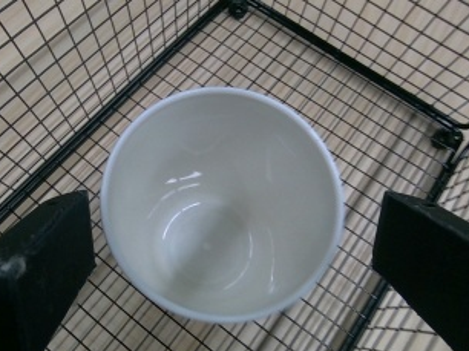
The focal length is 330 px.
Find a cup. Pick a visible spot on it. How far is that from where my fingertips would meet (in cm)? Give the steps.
Where the fingertips would meet: pixel (232, 206), depth ≈ 11.4 cm
Cup: pixel (221, 201), depth ≈ 20.2 cm
Ahead = object depth - fingertip depth = 20.2 - 11.4 = 8.8 cm
Right of the fingertips ≈ 0.1 cm
Down from the fingertips ≈ 0.3 cm
Distance = √(ahead² + right² + down²) = √(8.8² + 0.1² + 0.3²) = 8.8 cm
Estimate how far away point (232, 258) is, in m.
0.198
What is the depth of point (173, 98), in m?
0.108
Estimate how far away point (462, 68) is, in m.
0.260
